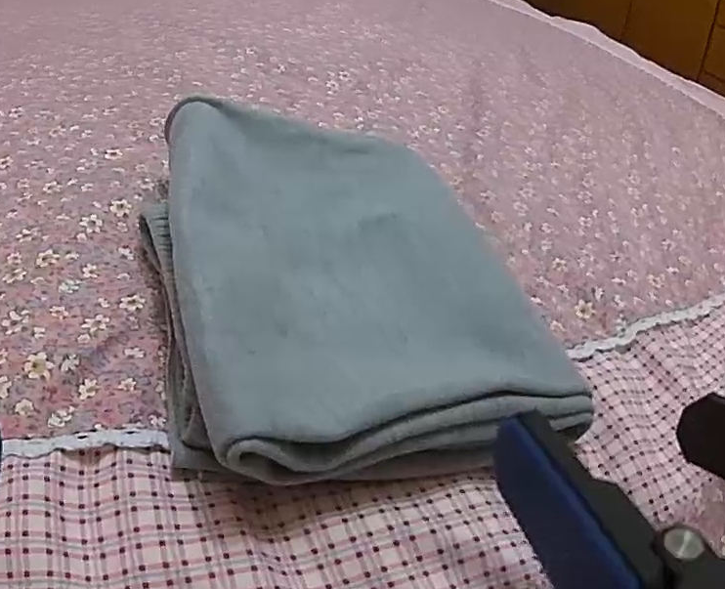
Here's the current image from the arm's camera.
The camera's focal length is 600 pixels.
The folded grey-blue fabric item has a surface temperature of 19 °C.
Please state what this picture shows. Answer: The picture shows a folded grey-blue piece of fabric lying on a pink patterned cover, with parts of a gripper visible at the edge of the view.
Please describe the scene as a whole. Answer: A neatly folded grey-blue cloth item rests on a pink cover that combines a floral print with a checked section, separated by a pale decorative trim. Dark gripper parts, one with a blue surface, enter the view at the lower right. A brownish-orange surface is visible in the upper right corner.
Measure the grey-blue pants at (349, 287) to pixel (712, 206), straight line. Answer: Estimated: 0.425 m.
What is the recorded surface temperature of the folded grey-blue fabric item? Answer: 19 °C
